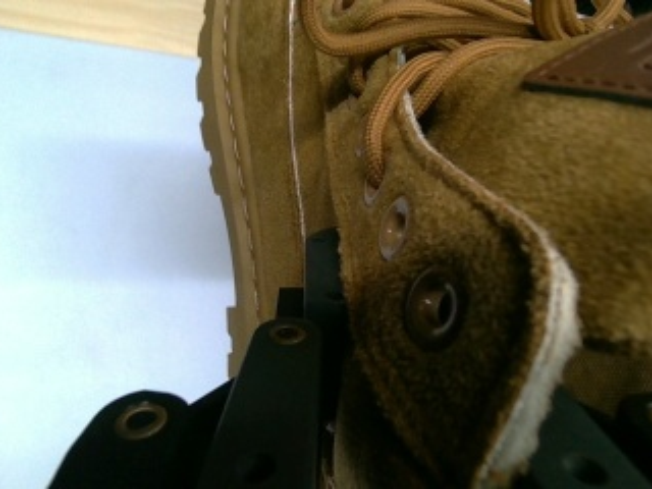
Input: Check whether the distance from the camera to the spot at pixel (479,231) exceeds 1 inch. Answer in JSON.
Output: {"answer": true}
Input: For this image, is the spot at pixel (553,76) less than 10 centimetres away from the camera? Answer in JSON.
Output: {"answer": true}
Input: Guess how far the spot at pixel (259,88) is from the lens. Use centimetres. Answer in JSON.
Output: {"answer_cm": 12.6}
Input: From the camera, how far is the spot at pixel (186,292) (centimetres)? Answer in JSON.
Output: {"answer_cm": 37.5}
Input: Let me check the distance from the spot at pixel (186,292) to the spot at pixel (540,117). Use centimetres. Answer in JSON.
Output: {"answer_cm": 34.9}
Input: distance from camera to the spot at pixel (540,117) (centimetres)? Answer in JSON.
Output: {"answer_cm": 6.6}
